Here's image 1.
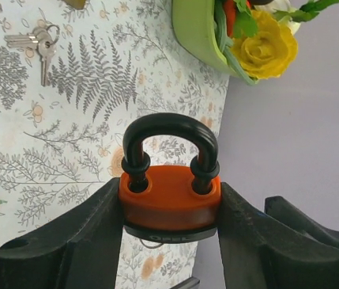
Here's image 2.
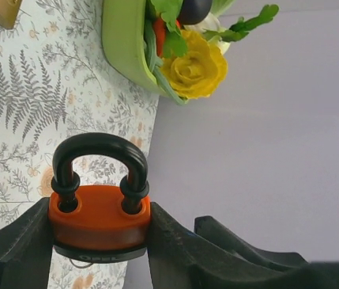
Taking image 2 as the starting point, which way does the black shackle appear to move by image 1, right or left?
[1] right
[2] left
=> [1]
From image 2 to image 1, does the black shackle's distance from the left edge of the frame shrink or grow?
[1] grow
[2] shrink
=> [1]
